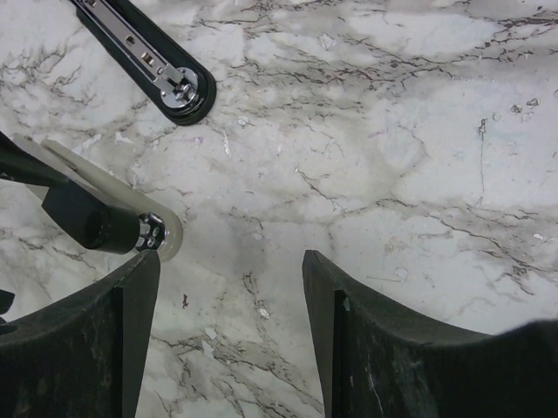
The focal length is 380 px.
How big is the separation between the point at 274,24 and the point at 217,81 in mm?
51

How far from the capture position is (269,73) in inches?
9.40

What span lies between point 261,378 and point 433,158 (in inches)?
6.11

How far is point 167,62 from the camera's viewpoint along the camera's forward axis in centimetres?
23.0

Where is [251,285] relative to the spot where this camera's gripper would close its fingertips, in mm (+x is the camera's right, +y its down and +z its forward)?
(2, 26, 79)

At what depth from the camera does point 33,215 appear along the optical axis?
0.291 metres

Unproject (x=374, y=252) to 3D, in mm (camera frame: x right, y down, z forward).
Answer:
(51, 24, 208)

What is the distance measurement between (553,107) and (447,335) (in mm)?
174

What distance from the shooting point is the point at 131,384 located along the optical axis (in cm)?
10.7

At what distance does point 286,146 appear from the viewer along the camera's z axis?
23.0 cm

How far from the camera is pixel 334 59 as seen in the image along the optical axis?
227 mm

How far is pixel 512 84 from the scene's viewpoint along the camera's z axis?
0.197 meters

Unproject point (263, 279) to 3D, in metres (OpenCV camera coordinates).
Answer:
(-0.009, 0.042, 0.225)

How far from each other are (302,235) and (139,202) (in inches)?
4.47

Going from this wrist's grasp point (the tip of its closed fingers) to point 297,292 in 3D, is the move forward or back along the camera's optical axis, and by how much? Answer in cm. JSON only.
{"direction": "forward", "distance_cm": 7.1}

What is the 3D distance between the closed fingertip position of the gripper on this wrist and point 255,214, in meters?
0.085

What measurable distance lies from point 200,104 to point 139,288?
157mm

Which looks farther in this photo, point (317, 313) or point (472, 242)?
point (472, 242)

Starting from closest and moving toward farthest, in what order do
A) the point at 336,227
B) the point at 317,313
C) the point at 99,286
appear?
the point at 99,286, the point at 317,313, the point at 336,227

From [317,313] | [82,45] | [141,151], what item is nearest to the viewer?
[317,313]

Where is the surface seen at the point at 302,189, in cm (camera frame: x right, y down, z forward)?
(1.4, -1.1, 22.4)

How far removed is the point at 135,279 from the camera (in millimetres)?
112

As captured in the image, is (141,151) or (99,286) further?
(141,151)

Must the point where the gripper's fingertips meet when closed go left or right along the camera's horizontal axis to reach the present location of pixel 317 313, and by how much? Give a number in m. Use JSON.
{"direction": "right", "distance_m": 0.031}

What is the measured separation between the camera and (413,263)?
0.662 ft

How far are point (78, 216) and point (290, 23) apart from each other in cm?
17.3

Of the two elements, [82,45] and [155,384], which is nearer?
[155,384]
